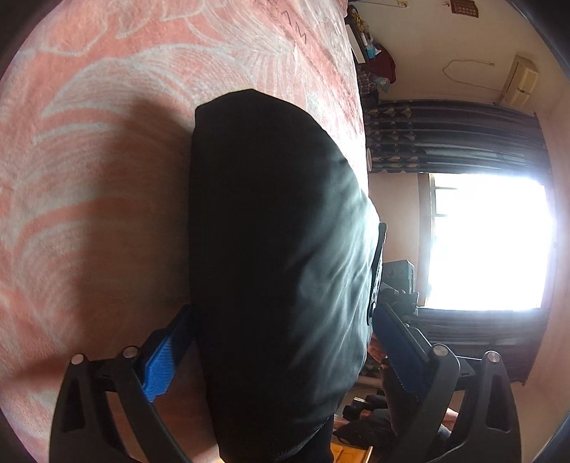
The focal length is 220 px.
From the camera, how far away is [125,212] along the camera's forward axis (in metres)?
0.091

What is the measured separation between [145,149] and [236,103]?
0.057 meters

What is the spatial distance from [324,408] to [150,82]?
24.8 centimetres

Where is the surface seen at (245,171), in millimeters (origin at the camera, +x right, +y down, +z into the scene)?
(-18, -33, 98)

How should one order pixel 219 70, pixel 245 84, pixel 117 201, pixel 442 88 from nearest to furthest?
pixel 117 201
pixel 219 70
pixel 245 84
pixel 442 88

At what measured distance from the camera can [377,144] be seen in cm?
214.2

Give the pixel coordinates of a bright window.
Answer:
(488, 242)

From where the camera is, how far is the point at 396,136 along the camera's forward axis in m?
2.025

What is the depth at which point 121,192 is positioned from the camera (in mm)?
88

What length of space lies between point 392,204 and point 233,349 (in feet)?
7.976

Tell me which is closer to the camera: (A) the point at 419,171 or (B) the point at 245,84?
(B) the point at 245,84

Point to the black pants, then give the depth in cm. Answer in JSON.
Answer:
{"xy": [278, 249], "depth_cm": 9.9}

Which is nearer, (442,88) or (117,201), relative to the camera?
(117,201)

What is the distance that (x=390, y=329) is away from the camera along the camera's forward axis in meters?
0.093

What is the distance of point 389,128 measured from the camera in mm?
2055

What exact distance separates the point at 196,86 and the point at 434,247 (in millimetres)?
2564

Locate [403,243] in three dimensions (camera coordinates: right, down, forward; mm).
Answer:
(1282, 15, 2113)

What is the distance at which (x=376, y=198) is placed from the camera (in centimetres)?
225.2

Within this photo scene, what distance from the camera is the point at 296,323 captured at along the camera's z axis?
102 millimetres

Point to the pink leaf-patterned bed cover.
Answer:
[89, 214]
